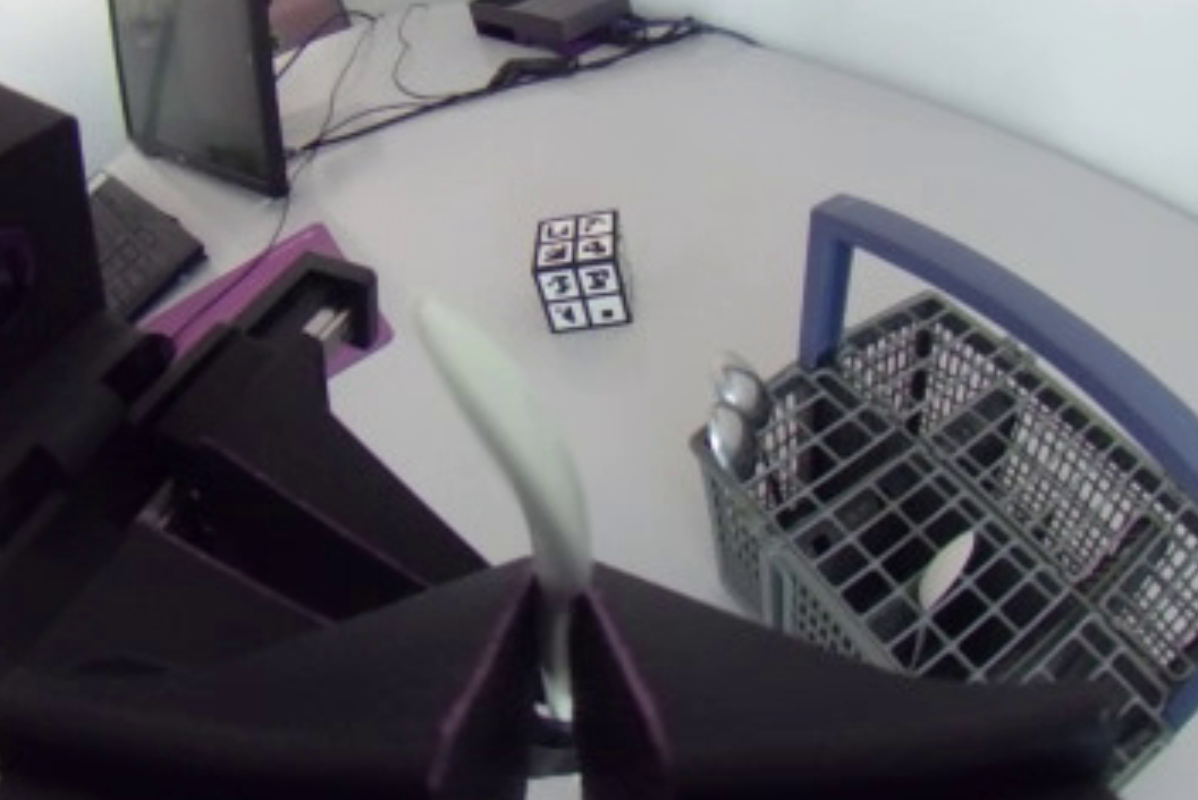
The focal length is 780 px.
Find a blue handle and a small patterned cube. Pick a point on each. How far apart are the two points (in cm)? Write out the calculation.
Blue handle: pixel (849, 226), depth ≈ 25.6 cm
Small patterned cube: pixel (576, 240), depth ≈ 54.5 cm
Gap across the image ≈ 10.0 cm
Depth gap = 54.5 - 25.6 = 28.9 cm
Distance = √(gap across the image² + depth gap²) = √(10.0² + 28.9²) = 30.6 cm
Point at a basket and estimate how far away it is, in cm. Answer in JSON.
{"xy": [978, 423], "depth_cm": 28.7}
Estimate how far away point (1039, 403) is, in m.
0.295
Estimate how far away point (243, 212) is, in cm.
86.2
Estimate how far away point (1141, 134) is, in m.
0.510
